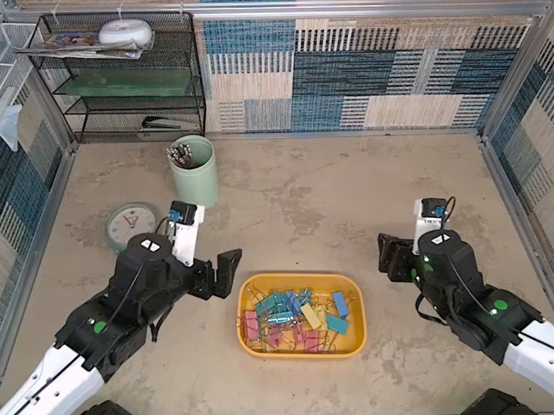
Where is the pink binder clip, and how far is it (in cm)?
(252, 322), 86.6 cm
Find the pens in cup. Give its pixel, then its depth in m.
(180, 154), 0.955 m
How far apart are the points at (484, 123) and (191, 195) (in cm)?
84.6
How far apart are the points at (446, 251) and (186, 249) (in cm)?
36.2
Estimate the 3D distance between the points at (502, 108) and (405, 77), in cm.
29.3
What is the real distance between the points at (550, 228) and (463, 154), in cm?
28.5
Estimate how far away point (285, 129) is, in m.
1.253
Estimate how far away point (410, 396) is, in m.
0.809
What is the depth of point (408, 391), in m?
0.816
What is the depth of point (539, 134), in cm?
104.6
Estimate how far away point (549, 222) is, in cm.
101.9
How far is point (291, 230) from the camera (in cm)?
103.7
